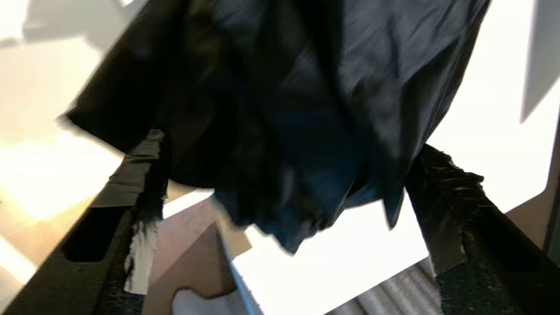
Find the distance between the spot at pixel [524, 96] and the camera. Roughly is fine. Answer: About 34 cm
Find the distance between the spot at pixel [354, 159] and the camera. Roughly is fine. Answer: About 12 cm
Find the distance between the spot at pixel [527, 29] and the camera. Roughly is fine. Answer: About 30 cm
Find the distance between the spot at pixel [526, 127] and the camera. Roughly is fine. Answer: About 36 cm
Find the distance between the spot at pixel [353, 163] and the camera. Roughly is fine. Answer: About 12 cm
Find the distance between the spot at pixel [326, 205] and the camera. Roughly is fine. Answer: About 13 cm
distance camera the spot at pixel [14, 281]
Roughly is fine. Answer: About 29 cm
